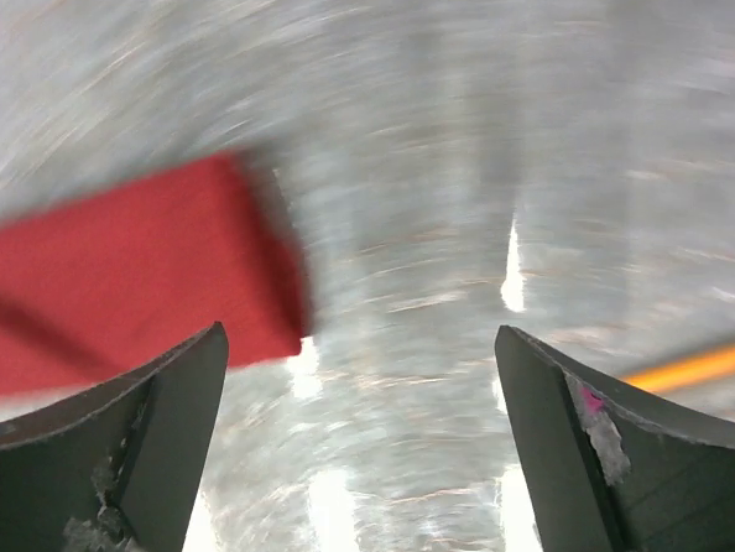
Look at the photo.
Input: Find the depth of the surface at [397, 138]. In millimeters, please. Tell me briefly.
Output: The estimated depth of the surface at [397, 138] from the camera is 210 mm.
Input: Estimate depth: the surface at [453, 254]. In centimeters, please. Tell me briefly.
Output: The distance from the camera to the surface at [453, 254] is 22.2 cm.
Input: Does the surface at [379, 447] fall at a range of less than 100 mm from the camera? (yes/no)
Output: no
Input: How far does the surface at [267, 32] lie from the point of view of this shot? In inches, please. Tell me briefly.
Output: Looking through the camera, the surface at [267, 32] is about 8.1 in away.
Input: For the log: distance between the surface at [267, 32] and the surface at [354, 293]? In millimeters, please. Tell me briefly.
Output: The distance from the surface at [267, 32] to the surface at [354, 293] is 122 mm.
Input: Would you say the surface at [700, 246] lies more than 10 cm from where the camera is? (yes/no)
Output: yes
